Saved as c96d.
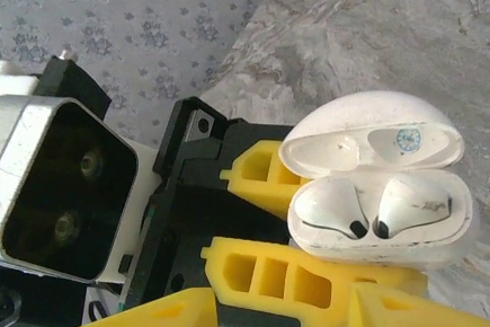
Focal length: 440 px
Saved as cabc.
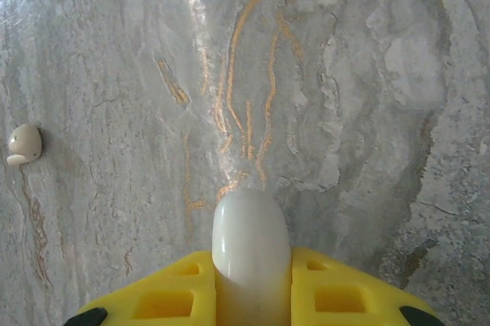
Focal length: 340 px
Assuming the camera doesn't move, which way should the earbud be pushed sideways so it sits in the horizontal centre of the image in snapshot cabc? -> Right
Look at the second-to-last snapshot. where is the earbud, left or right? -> Right
